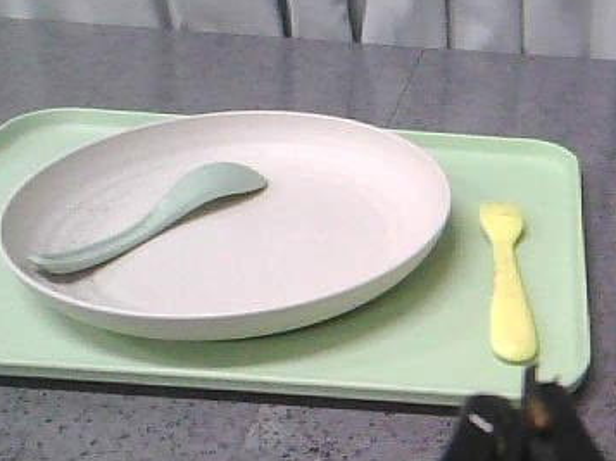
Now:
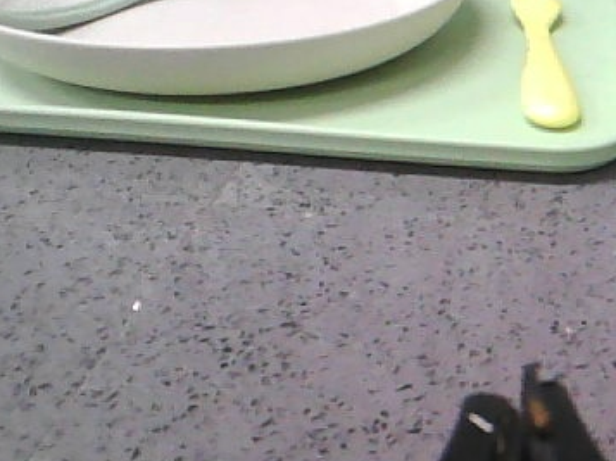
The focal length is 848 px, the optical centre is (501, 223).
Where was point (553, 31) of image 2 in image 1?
[516, 248]
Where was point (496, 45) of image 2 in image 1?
[467, 262]
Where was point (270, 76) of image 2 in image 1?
[283, 326]
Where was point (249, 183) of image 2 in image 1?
[267, 428]
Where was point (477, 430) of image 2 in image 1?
on the gripper
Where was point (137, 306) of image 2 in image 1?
out of view
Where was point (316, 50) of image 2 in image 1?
[322, 304]
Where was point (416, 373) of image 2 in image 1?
out of view
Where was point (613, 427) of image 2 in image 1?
out of view
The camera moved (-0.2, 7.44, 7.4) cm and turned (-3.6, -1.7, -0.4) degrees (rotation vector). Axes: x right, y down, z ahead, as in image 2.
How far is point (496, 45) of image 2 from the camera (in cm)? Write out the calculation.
In image 1: (467, 262)
Lens distortion: small
With the camera's turn undone = (467, 262) rotated by (3.6, 1.7, 0.4) degrees = (492, 209)
Disparity in y = 209 − 45 = 164 px
Pixels from centre = 209 − 223 = -14 px
Depth = (focal length × move down − pixels from centre × move ahead) ÷ disparity = (848 × 7.44 − (-14) × 7.4) ÷ 164 = (6309.12 − (-103.6)) ÷ 164 = 6412.72 ÷ 164 = 39.1 cm
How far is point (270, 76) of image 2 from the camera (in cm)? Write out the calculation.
In image 1: (283, 326)
Lens distortion: small
With the camera's turn undone = (283, 326) rotated by (3.6, 1.7, 0.4) degrees = (310, 270)
Disparity in y = 270 − 76 = 194 px
Pixels from centre = 270 − 223 = 47 px
Depth = (focal length × move down − pixels from centre × move ahead) ÷ disparity = (848 × 7.44 − 47 × 7.4) ÷ 194 = (6309.12 − 347.8) ÷ 194 = 5961.32 ÷ 194 = 30.7 cm
